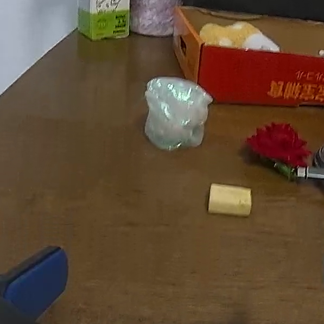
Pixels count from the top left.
What's the minimum gripper opening that fits around the crumpled iridescent wrapper at 175,120?
Approx. 2.1 in
What's the camera depth reading for the brown table at 47,168?
Approx. 12.7 in
How long would a straight line from the crumpled iridescent wrapper at 175,120 to the red fabric flower at 278,143 be?
Approx. 3.6 in
Estimate the real-world distance between the small yellow block at 229,200 and the yellow plush toy at 234,33.
Approx. 14.3 in
